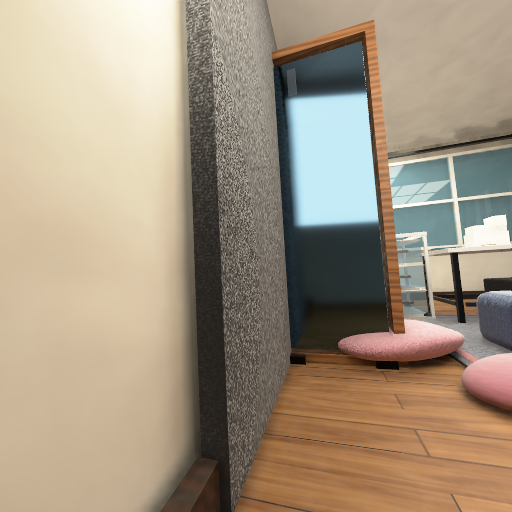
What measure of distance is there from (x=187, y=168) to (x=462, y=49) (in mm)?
3294

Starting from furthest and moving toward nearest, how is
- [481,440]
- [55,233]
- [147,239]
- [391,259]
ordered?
[391,259], [481,440], [147,239], [55,233]

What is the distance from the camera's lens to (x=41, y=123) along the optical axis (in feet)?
1.146

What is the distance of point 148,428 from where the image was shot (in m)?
0.504

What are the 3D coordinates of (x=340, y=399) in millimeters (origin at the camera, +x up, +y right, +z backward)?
(-661, 389, -1090)

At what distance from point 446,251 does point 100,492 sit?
9.339 feet

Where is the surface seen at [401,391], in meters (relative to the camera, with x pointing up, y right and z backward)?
(-0.647, 0.695, -1.130)

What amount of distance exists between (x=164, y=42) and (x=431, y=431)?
152.5cm

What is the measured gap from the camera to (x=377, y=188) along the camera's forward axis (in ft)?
5.098

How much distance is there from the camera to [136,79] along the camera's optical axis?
54.6 cm

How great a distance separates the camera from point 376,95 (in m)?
1.522

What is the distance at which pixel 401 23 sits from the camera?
206.1cm

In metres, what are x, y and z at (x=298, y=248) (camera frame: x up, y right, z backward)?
(0.052, 0.293, -1.632)

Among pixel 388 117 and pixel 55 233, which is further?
pixel 388 117

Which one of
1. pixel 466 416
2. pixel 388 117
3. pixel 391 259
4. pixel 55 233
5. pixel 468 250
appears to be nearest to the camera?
pixel 55 233

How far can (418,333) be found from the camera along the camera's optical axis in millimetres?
1385

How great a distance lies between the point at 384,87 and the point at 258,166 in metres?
2.742

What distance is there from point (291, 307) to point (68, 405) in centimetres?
137.7

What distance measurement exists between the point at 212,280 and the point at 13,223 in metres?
0.396

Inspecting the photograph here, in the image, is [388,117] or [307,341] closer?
[307,341]

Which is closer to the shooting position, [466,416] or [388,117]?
[466,416]

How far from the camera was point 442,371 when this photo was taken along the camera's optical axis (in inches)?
51.86

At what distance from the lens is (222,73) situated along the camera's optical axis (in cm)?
74.4
